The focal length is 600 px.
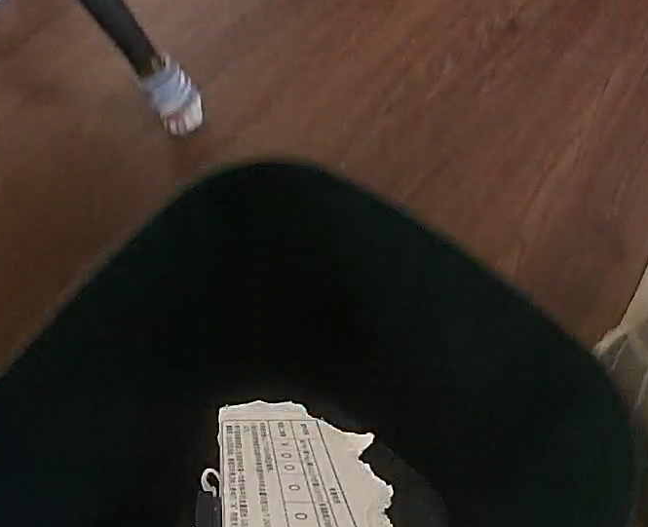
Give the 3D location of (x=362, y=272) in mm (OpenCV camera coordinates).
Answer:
(18, 4, 290)

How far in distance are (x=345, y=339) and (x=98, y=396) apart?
0.502ft

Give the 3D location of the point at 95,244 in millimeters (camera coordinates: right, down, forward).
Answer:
(-234, -24, 586)

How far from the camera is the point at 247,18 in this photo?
0.75 metres

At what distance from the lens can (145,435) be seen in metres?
0.33

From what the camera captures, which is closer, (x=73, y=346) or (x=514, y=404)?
(x=73, y=346)

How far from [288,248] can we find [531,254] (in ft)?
1.10

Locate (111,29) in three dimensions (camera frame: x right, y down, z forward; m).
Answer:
(-0.191, -0.229, 0.516)

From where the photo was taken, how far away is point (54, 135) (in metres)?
0.67

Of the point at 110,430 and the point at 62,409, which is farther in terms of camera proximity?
the point at 110,430

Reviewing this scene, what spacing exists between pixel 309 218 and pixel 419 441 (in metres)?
0.19

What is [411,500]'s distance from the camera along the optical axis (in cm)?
42.3

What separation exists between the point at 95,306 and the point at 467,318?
0.516 feet

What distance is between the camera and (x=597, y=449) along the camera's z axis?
209 millimetres

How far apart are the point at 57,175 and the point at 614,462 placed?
62.8 cm

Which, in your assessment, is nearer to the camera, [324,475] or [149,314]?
[324,475]

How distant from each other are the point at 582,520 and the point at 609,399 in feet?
0.17

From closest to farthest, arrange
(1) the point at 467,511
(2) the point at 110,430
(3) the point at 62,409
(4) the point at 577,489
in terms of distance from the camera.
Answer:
(4) the point at 577,489 < (3) the point at 62,409 < (2) the point at 110,430 < (1) the point at 467,511

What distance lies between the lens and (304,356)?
41.3cm

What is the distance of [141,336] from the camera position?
273mm

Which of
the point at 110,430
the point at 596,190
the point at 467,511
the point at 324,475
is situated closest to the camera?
the point at 324,475

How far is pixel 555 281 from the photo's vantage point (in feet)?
1.77

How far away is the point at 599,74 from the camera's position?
2.217 feet
